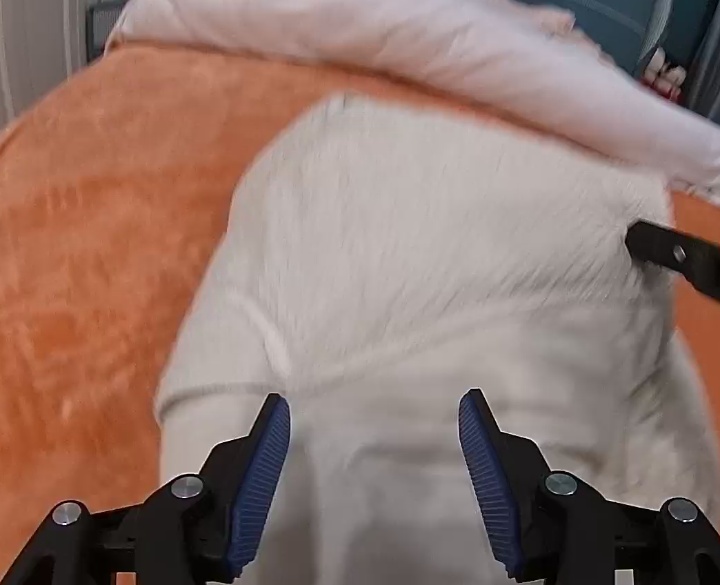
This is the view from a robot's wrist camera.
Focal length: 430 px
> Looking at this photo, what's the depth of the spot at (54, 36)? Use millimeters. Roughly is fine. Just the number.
1037
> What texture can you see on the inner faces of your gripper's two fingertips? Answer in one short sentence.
They have fine parallel ridges.
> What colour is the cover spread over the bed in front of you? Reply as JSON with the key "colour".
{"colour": "orange"}
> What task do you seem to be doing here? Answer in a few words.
Handling or folding fabric on a bed
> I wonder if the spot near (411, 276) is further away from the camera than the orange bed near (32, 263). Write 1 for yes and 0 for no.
0
